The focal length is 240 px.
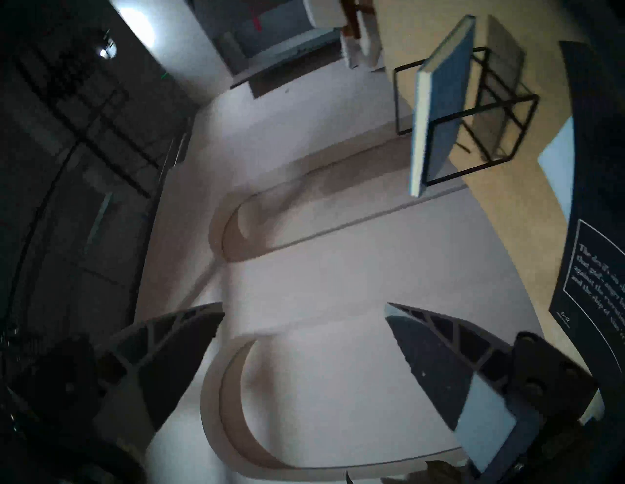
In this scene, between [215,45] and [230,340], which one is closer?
[230,340]

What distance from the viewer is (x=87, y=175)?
10.538 ft

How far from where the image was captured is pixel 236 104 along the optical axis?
332.5cm

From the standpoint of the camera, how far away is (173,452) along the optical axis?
1185 mm

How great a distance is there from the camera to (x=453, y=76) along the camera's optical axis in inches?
8.56

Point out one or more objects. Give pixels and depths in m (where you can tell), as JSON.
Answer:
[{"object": "blue book", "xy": [447, 100], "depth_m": 0.239}, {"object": "black book", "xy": [595, 236]}]

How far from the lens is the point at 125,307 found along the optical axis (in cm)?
194.4

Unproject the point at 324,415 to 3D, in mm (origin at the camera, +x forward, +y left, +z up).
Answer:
(1211, -95, -966)

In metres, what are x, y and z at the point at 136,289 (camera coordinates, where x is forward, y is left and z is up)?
(2.003, 1.563, -0.449)

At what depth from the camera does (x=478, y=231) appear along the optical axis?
116.7 cm

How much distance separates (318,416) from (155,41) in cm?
483.4

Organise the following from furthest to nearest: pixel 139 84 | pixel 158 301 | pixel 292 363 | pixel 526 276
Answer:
pixel 139 84
pixel 158 301
pixel 292 363
pixel 526 276

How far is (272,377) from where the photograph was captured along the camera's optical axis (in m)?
1.411

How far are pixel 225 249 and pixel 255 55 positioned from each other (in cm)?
493.2

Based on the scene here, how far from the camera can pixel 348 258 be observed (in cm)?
138.0

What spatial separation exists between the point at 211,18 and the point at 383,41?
363.1cm

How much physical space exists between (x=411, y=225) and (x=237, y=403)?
5.053 ft

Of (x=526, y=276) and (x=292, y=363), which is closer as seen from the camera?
(x=526, y=276)
